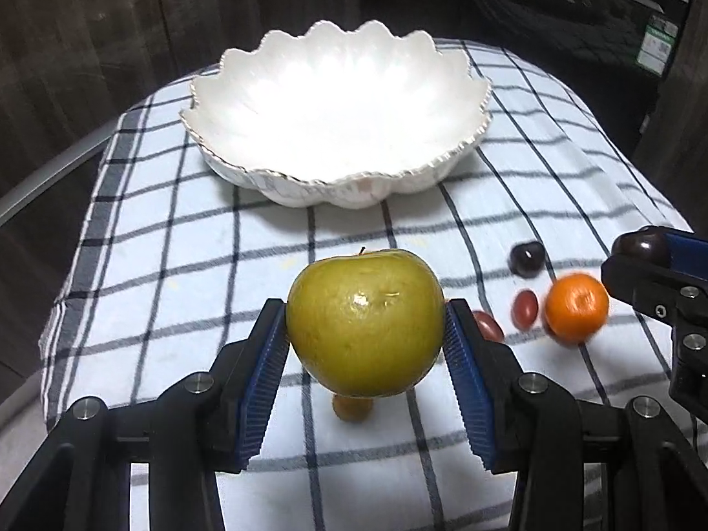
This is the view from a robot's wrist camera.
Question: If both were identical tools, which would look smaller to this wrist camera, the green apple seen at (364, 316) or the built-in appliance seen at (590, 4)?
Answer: the built-in appliance

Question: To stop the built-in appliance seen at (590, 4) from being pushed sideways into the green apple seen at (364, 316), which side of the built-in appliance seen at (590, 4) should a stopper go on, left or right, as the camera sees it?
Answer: left

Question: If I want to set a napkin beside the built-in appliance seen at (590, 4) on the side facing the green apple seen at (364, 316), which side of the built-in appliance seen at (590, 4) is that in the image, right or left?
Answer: left

